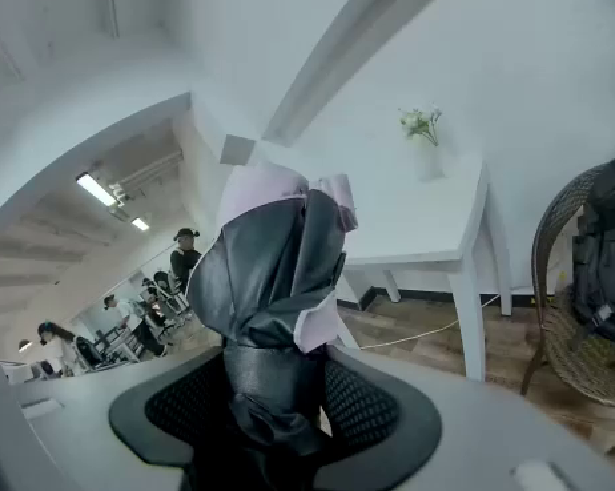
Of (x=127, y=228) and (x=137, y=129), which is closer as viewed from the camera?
(x=137, y=129)

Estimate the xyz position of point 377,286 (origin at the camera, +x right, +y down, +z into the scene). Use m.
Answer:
(0.551, 0.318, 1.549)

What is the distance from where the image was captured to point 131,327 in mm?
2500

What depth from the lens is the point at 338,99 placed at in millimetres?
894

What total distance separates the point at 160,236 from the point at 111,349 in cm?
298.9

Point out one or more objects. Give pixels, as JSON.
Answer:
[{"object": "umbrella", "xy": [276, 272]}]

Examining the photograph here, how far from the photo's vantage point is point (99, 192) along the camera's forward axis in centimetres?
211.4

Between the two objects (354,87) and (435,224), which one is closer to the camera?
(435,224)

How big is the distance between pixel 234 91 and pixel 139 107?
2.302 ft

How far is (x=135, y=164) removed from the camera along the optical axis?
8.486 ft

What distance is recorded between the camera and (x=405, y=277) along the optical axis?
4.307ft

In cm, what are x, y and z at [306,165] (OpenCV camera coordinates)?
(0.5, -55.7, 135.7)

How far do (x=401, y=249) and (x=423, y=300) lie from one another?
39.79 inches

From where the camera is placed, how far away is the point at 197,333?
3280 mm

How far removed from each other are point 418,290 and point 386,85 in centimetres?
117.4

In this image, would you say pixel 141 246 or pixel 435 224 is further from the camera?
pixel 141 246

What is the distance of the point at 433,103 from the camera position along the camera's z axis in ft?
2.088

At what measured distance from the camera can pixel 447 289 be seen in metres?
1.091
